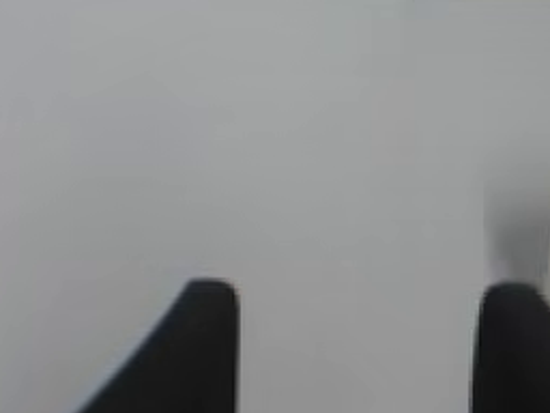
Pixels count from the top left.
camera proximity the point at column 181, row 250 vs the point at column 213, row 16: point at column 181, row 250
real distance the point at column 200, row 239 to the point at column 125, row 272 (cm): 3.8
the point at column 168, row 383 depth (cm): 9.8
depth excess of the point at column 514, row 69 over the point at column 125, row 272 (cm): 10.2
